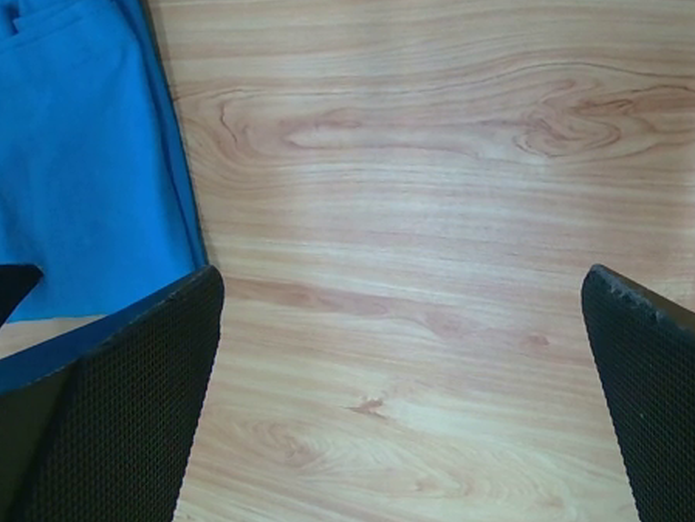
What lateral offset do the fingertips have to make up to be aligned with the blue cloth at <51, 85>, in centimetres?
21.6 cm left
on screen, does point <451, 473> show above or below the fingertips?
below
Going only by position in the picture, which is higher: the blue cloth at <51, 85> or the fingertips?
the blue cloth at <51, 85>
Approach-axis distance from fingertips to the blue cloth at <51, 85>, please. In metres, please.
0.206 m
